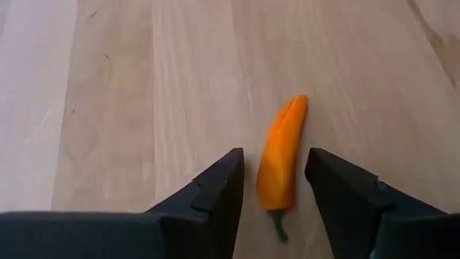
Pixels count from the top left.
1. Tell me how to nudge the arm so it's aiming right at the orange pepper near (x=283, y=158).
0.0 centimeters right and 0.9 centimeters up should do it.
